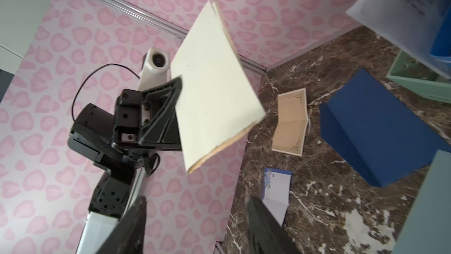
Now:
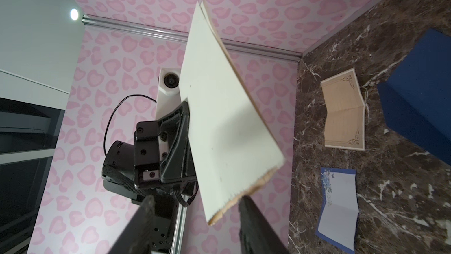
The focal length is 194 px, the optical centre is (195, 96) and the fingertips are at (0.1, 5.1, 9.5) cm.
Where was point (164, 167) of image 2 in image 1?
[145, 131]
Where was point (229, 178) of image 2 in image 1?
[218, 131]
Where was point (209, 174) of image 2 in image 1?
[197, 132]
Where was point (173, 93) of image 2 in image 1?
[158, 72]
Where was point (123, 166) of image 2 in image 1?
[95, 127]
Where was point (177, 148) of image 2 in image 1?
[162, 115]
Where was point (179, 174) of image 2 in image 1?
[156, 140]
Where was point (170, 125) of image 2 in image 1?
[155, 97]
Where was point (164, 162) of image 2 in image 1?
[146, 126]
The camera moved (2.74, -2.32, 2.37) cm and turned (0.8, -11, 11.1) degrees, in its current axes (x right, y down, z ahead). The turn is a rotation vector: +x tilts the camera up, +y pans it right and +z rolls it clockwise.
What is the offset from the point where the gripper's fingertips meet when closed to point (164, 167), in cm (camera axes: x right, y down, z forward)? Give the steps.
Match in image 1: (145, 131)
Lens distortion: small, but non-square pixels can throw off triangulation
Estimated depth ≈ 20.7 cm
Right of the camera ≈ -3.3 cm
Down from the camera ≈ 7.0 cm
From the fingertips = (right, down, depth) - fingertips = (-3.3, 7.0, 20.7) - (0.1, 5.1, 9.5) = (-3.4, 1.9, 11.2) cm
Between the fingers? no
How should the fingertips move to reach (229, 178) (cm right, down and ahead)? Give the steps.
Match in image 1: (218, 131)
Lens distortion: small
Corrected for the turn = (218, 131) rotated by (-0.8, 11, -11.1) degrees = (264, 126)
Shift in y = 126 - 178 = -52 px
Pixels from centre = 126 - 96 = 30 px
Depth = (focal length · move down - pixels from centre · move ahead) / shift = (194 · (-2.32) - 30 · 2.37) / (-52) = (-450.08 - 71.1) / (-52) = -521.18 / (-52) = 10.0 cm
Right of the camera ≈ 1.8 cm
Down from the camera ≈ 3.9 cm
From the fingertips = (right, down, depth) - fingertips = (1.8, 3.9, 10.0) - (0.1, 5.1, 9.5) = (1.7, -1.2, 0.5) cm
Between the fingers? maybe
